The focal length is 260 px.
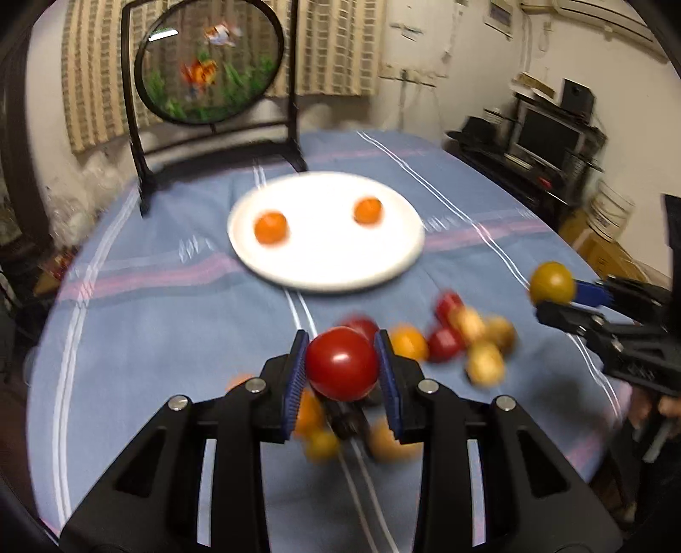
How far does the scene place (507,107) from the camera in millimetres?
1230

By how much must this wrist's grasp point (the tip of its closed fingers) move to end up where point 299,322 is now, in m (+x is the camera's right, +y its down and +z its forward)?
(-0.040, 0.017, 0.121)

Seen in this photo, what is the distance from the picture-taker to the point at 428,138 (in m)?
1.28

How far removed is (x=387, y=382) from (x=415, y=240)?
259 mm

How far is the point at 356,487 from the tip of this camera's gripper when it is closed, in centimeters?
13.0

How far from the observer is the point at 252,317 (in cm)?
25.4

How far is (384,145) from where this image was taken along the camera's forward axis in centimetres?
62.4

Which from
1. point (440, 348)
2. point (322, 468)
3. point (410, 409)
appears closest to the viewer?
point (410, 409)

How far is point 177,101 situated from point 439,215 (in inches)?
21.05

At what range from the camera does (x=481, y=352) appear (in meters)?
0.20

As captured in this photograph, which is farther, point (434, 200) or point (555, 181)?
point (555, 181)

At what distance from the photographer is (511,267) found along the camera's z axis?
1.081ft

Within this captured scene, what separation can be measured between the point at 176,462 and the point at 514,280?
395 mm

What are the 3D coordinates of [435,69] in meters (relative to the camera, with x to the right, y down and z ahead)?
(0.503, -1.061, 1.020)

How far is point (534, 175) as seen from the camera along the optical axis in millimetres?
889

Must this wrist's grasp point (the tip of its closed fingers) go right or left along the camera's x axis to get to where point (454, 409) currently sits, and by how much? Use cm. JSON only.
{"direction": "right", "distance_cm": 3.2}

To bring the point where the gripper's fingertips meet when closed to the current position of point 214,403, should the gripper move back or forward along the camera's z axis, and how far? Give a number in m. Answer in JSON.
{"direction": "back", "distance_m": 0.062}

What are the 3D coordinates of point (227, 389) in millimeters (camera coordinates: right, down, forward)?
(-100, 105, 198)

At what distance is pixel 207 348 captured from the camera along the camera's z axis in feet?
0.73

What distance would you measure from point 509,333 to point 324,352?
21.4 centimetres

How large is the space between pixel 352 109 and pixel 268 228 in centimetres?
106.3

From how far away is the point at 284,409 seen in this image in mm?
66

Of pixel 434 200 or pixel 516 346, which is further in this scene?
pixel 434 200

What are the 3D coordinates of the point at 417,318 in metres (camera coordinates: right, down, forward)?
(0.082, 0.052, 0.266)

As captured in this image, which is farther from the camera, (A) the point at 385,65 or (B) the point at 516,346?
(A) the point at 385,65

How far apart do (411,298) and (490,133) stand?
1288 mm

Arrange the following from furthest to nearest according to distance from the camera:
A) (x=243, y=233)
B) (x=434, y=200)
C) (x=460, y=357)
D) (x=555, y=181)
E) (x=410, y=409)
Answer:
1. (x=555, y=181)
2. (x=434, y=200)
3. (x=243, y=233)
4. (x=460, y=357)
5. (x=410, y=409)
